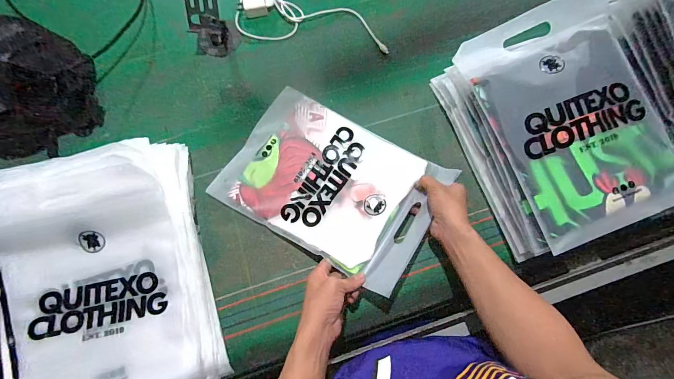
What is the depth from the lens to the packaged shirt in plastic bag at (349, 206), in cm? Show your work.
Edge pixels: (250, 133), (423, 239)
Real span across the line of sight ≈ 34.1 cm
Span in pixels = sqrt((423 - 250)^2 + (239 - 133)^2) = 203 px
Focal length ≈ 330 px
Depth = focal length * real span / span in pixels = 330 * 34.1 / 203 = 55.4 cm
